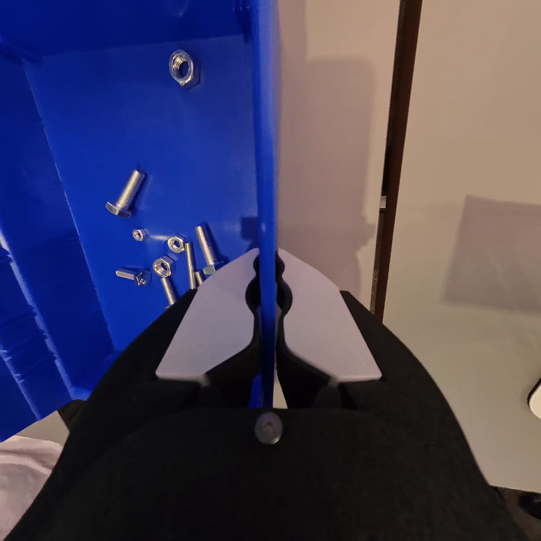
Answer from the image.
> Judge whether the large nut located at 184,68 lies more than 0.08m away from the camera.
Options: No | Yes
Yes
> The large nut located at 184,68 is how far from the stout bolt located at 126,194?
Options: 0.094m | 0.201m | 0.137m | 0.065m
0.094m
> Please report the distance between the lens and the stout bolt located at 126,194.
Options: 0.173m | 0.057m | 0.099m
0.173m
